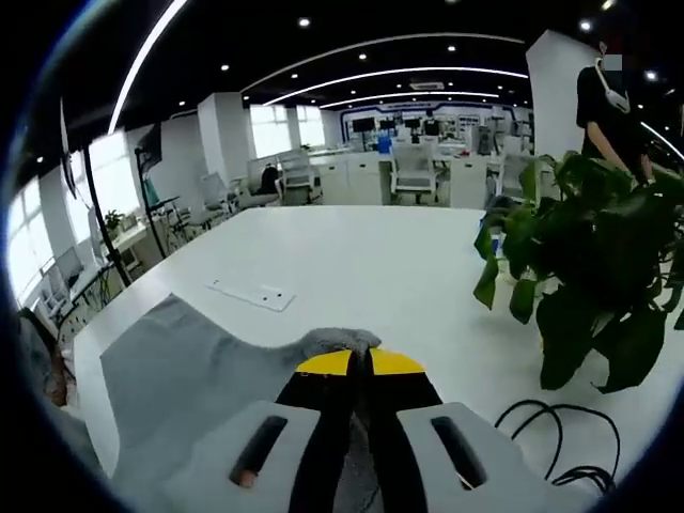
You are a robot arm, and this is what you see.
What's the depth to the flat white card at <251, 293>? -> It's about 0.479 meters away.
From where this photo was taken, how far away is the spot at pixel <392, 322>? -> I'd estimate 0.364 meters.
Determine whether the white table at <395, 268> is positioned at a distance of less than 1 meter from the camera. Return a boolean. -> true
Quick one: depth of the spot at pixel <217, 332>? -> 0.367 meters or so.
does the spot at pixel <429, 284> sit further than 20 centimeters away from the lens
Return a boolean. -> true
